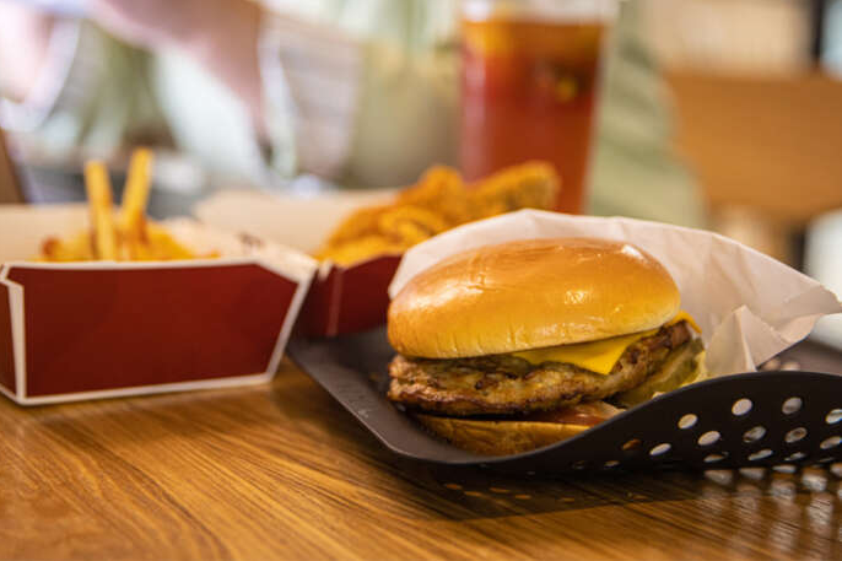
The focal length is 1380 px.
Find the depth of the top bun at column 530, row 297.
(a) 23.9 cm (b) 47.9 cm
(b) 47.9 cm
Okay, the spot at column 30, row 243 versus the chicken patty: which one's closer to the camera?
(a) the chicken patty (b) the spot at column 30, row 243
(a) the chicken patty
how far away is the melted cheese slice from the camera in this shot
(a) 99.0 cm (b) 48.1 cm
(b) 48.1 cm
